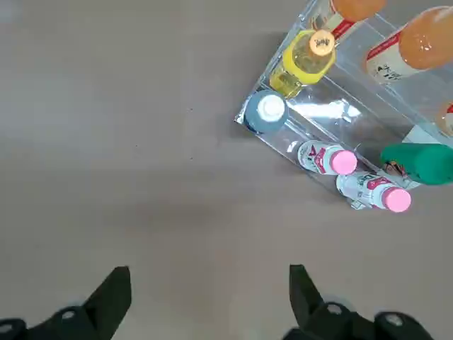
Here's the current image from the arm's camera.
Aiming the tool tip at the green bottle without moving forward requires 31 cm right and 4 cm up.
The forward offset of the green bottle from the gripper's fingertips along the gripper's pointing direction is 26 cm.
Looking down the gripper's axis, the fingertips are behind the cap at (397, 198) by 28 cm.
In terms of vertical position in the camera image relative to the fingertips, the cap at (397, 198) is further up.
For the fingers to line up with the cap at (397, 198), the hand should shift 28 cm right.
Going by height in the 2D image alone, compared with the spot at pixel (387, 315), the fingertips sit higher.
